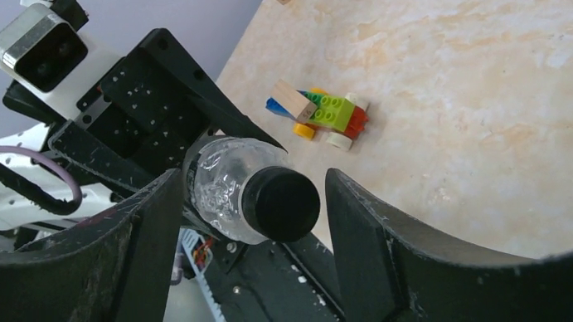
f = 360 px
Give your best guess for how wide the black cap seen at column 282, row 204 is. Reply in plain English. The breadth of the black cap seen at column 282, row 204 is about 32 mm.
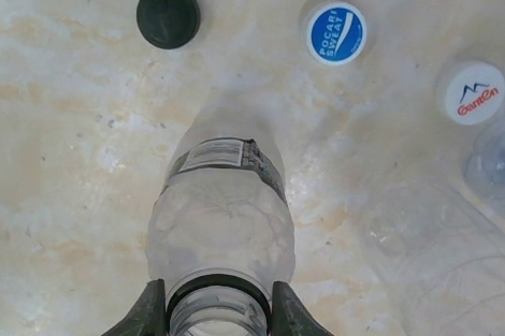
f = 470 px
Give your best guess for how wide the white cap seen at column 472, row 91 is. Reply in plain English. The breadth of the white cap seen at column 472, row 91 is about 32 mm.
